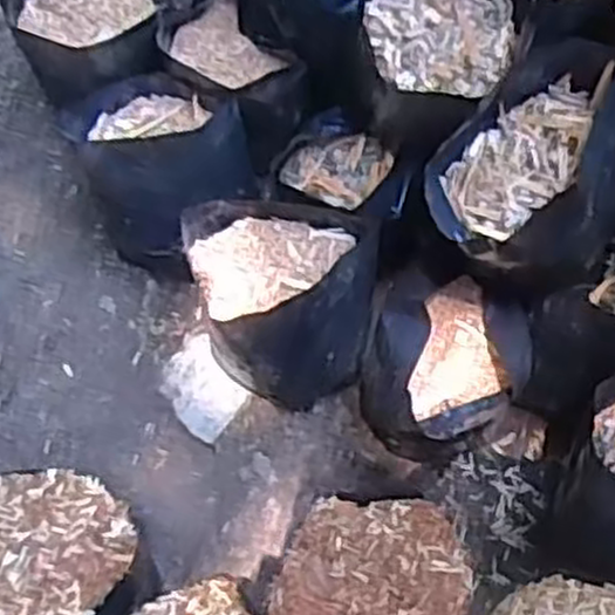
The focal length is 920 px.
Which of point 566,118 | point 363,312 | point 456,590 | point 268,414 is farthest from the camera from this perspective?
point 268,414

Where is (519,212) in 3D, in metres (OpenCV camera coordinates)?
(0.104, -0.046, 0.448)

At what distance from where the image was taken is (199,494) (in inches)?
21.12

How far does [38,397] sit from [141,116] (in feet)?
0.602

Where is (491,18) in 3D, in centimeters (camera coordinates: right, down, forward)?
(10.2, -16.0, 51.7)

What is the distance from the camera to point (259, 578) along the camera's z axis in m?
0.511

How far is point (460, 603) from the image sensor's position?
387 millimetres

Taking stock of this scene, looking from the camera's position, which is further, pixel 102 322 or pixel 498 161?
pixel 102 322

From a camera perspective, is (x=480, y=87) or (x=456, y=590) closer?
(x=456, y=590)

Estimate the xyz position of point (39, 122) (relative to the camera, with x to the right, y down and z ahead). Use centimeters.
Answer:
(-18.9, -13.0, 69.2)

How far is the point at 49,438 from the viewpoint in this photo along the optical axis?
0.558 m

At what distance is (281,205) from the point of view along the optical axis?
20.51 inches

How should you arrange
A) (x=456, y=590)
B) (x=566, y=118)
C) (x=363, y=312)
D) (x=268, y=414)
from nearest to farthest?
(x=456, y=590) → (x=566, y=118) → (x=363, y=312) → (x=268, y=414)

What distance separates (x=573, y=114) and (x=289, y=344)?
0.611 ft

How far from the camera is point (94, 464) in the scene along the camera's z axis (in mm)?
549

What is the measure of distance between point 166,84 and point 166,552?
28.7 cm

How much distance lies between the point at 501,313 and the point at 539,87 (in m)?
0.115

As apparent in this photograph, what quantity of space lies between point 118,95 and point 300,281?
192 mm

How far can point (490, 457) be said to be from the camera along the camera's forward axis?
52.7cm

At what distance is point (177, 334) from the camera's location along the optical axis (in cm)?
59.3

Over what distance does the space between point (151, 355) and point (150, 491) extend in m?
0.088

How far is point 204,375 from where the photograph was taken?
0.575 metres

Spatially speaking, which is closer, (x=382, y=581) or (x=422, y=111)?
(x=382, y=581)
